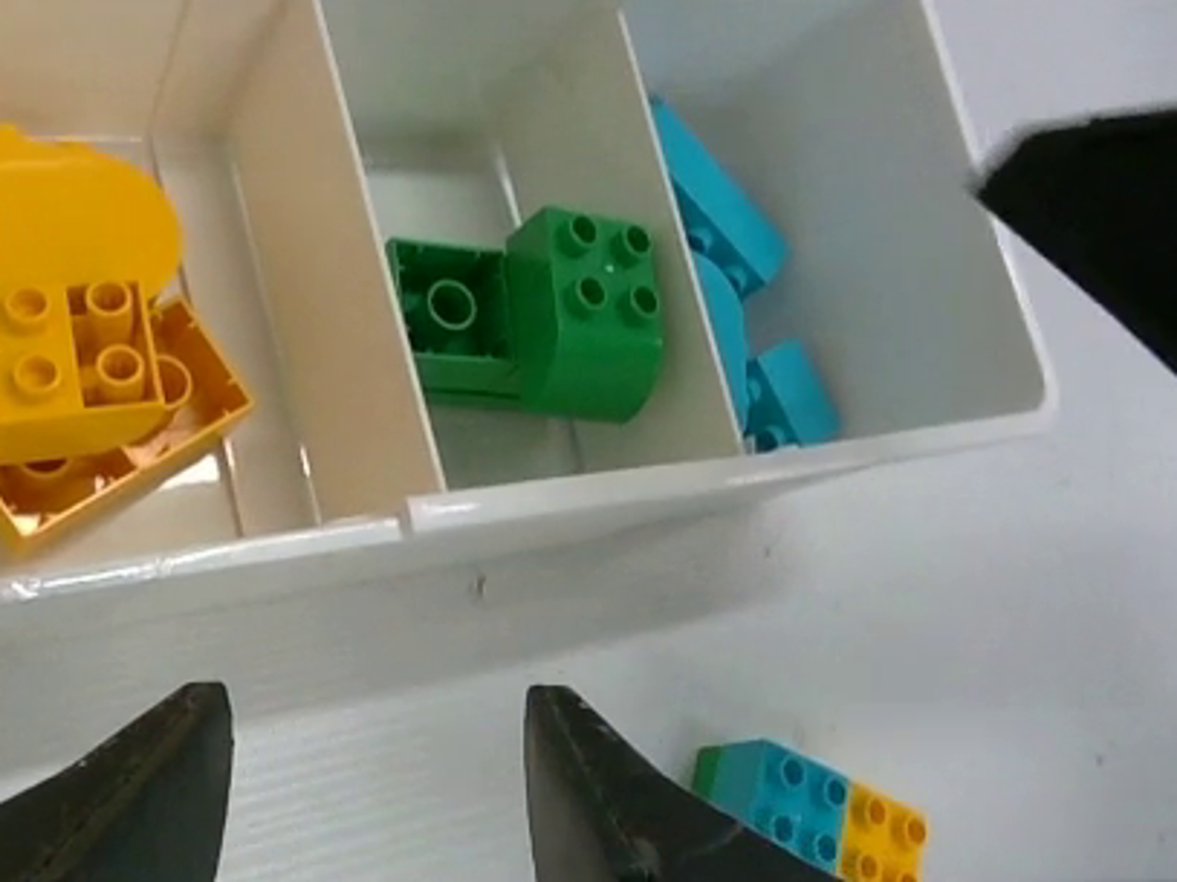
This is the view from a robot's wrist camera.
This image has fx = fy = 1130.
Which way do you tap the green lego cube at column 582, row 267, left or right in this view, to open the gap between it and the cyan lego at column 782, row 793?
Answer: Left
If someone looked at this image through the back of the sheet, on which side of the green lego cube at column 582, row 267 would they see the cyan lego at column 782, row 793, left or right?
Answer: Left
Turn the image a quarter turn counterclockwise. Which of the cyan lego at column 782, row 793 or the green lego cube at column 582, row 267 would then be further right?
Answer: The cyan lego
